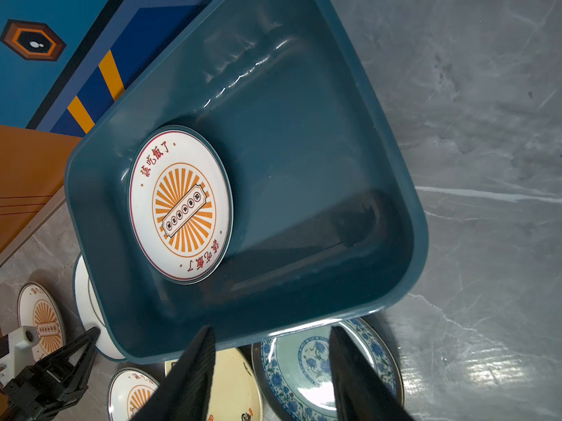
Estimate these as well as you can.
Which is nearer in depth, point (253, 118) or point (347, 385)?

point (347, 385)

How far does point (90, 165) lie from the point of view of this shot?

approx. 28.7cm

How much deeper does point (378, 58) sit in the image than point (191, 386)?

approx. 13.9cm

From where the camera stands, is point (415, 58) or point (88, 260) closer?

point (415, 58)

